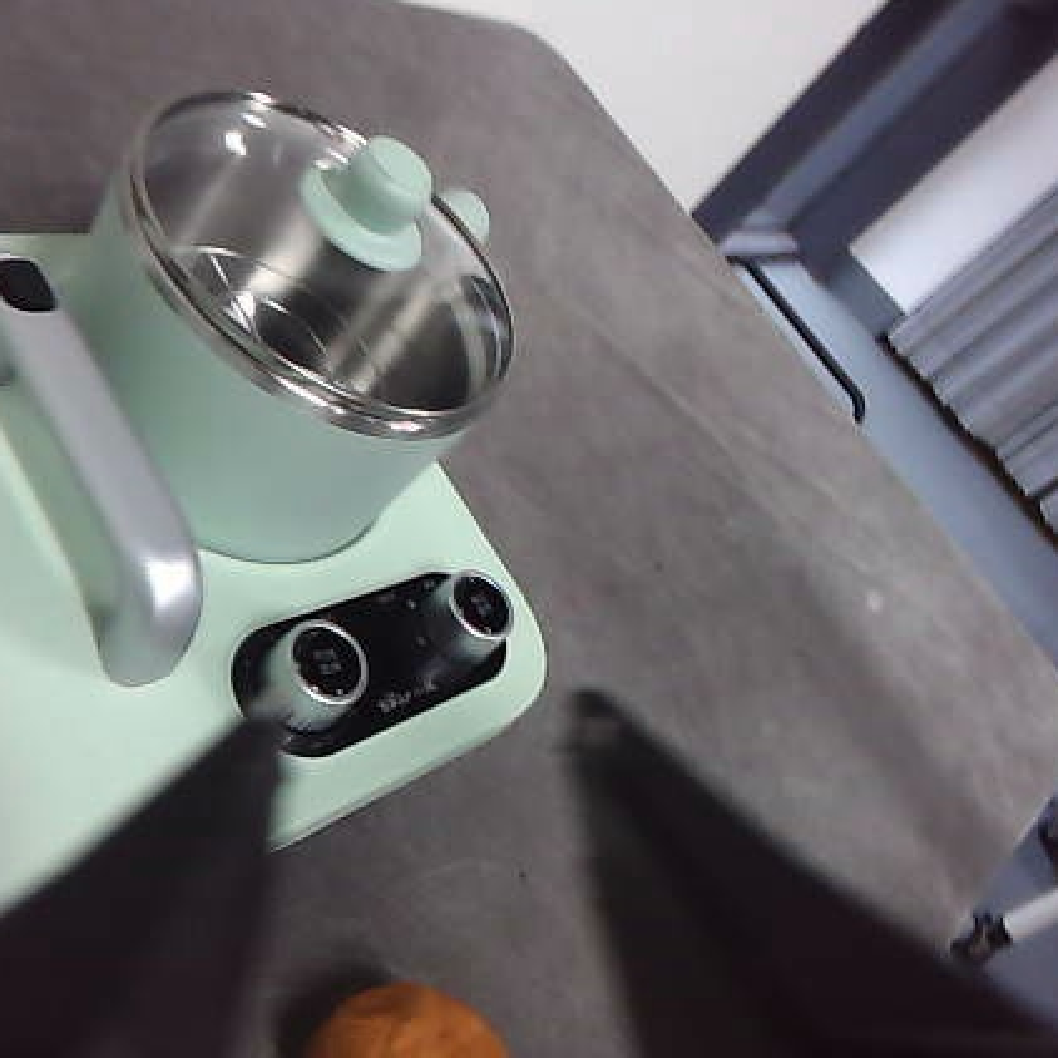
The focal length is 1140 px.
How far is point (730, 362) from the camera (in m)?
0.89
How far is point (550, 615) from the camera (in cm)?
58.8
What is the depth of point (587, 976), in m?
0.46
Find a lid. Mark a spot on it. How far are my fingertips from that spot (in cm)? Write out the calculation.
Where the fingertips would meet: pixel (439, 730), depth ≈ 12.3 cm
Lid: pixel (302, 241), depth ≈ 40.1 cm
Forward = object depth − fingertip depth = 40.1 − 12.3 = 27.8 cm
Right of the fingertips ≈ -4.6 cm
Down from the fingertips ≈ -10.6 cm
Distance = √(forward² + right² + down²) = √(27.8² + (-4.6)² + (-10.6)²) = 30.1 cm
